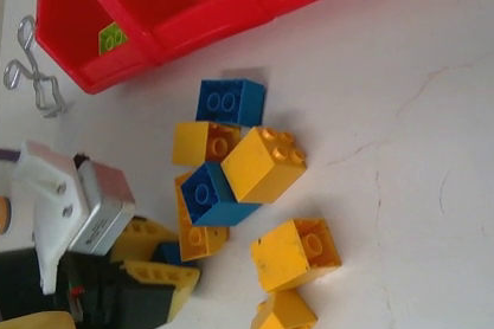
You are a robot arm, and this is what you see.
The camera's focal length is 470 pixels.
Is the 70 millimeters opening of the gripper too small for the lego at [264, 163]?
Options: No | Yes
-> No
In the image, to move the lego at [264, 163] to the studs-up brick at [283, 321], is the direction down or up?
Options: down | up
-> down
